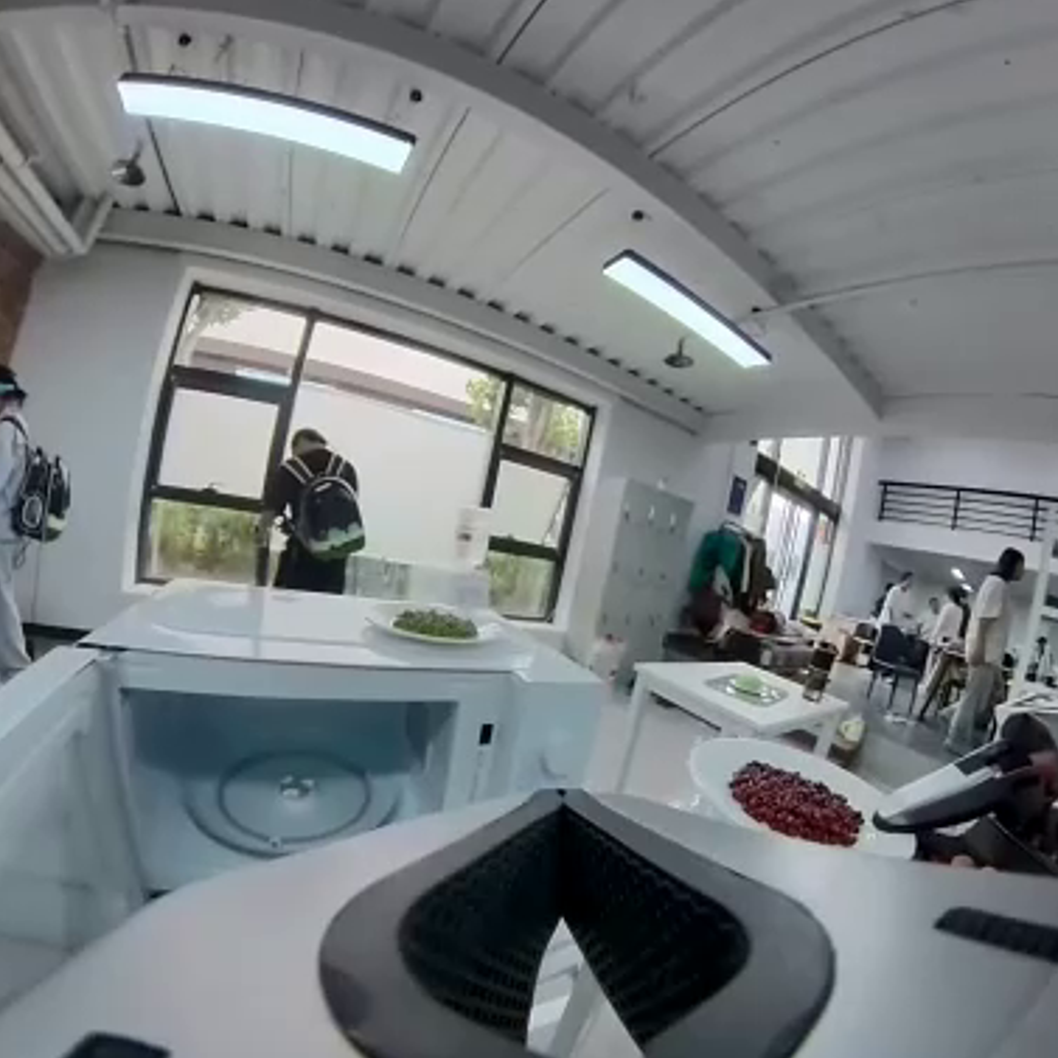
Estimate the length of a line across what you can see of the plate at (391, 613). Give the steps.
Real span ≈ 14.6 cm
Edge pixels: (371, 619), (499, 629)
Span in the image = √((499 − 371)² + (629 − 619)²) = 128 px
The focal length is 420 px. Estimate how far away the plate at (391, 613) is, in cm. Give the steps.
Distance = focal length × real span / span in the image = 420 × 14.6 / 128 = 47.9 cm
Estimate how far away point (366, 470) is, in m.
3.094
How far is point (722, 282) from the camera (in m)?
2.075
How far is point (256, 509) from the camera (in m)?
2.706
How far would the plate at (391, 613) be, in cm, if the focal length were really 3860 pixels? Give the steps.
Distance = focal length × real span / span in the image = 3860 × 14.6 / 128 = 440.3 cm
